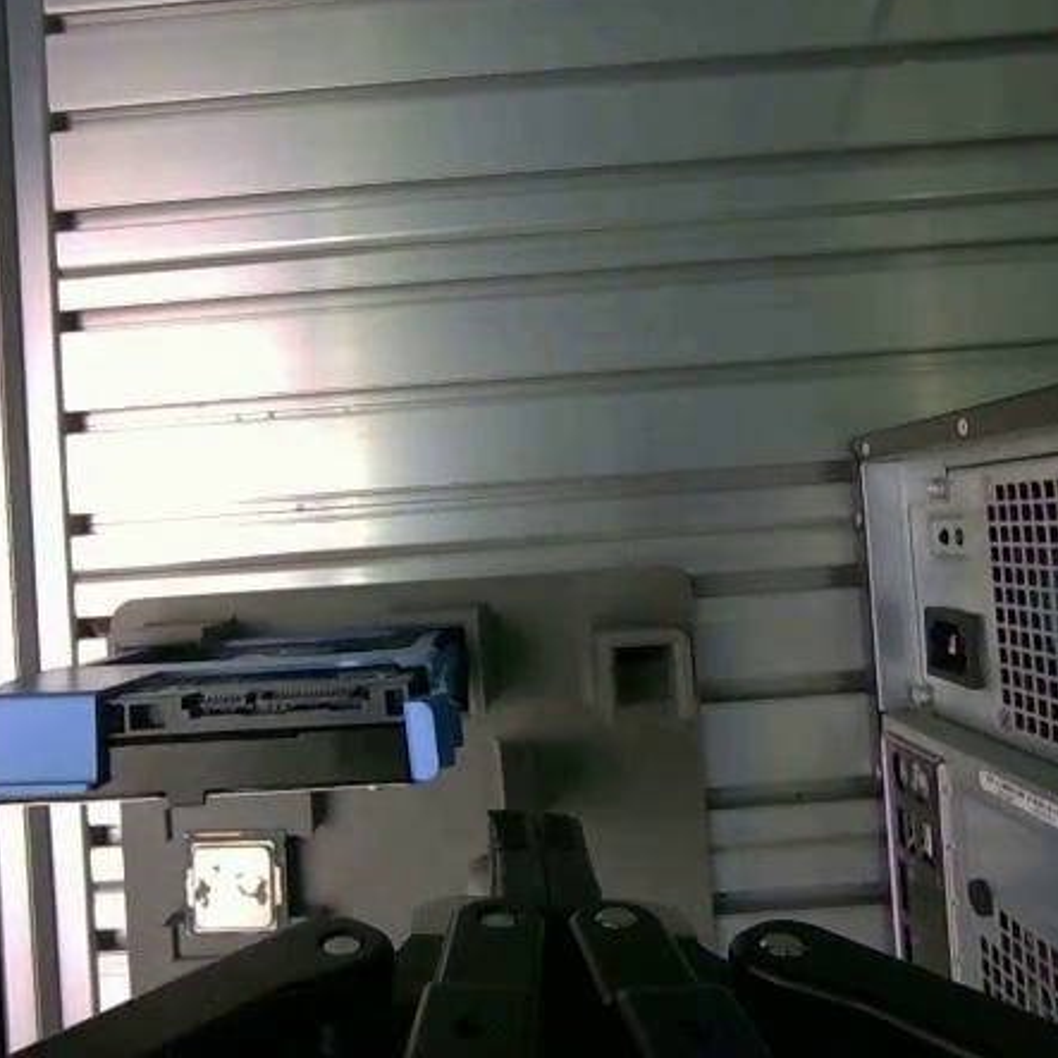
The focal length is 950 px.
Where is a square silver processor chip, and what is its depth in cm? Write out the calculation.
Position in the image: (237, 872)
Edges: (187, 884), (283, 884)
Apparent size = 283 - 187 = 96 px
Real size ≈ 3.4 cm
Distance = focal length × real size / apparent size = 950 × 3.4 / 96 = 33.6 cm
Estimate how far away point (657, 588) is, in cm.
35.3
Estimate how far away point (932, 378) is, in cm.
35.8
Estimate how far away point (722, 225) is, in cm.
36.2
